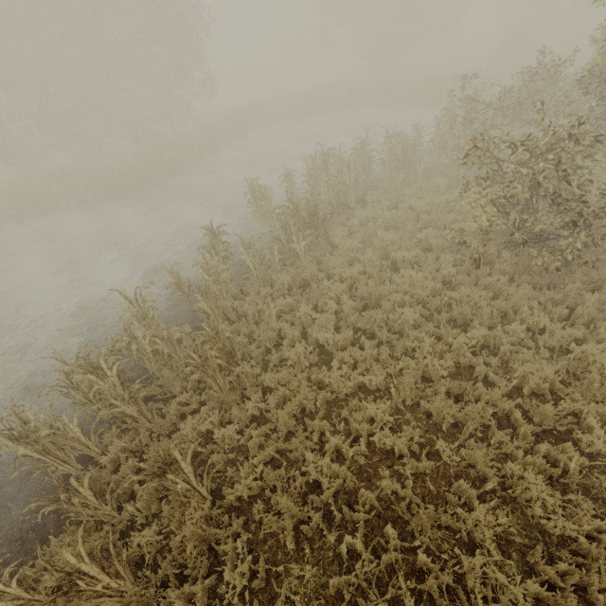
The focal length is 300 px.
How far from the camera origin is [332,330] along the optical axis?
6742 millimetres

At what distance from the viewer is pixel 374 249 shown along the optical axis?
29.2ft

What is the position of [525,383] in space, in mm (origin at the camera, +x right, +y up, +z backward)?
(3933, -1434, -5367)

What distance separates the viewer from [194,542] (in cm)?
457

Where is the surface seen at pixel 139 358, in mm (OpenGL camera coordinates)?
(-3567, -1210, -6617)

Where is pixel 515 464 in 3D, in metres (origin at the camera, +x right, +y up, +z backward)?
(3.00, -2.28, -4.28)

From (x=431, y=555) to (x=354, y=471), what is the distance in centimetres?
137

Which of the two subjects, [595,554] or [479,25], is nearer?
[595,554]

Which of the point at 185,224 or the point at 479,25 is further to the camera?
the point at 479,25

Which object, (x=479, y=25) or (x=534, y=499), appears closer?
(x=534, y=499)

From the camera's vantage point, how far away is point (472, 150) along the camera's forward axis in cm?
633

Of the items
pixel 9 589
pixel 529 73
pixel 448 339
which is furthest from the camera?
pixel 529 73

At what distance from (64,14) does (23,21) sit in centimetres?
351

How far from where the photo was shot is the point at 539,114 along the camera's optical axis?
6.02 metres

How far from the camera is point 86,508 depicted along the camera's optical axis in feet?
14.9

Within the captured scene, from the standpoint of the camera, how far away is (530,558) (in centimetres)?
373

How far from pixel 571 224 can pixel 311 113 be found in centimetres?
2596

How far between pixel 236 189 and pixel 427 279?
12.2 metres

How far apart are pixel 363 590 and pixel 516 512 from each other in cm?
232

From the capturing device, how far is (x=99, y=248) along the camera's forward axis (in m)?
13.7

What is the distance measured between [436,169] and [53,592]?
15245mm

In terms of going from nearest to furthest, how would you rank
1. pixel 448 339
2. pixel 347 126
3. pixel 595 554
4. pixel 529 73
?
pixel 595 554 < pixel 448 339 < pixel 529 73 < pixel 347 126

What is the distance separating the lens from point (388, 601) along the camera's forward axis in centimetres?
375
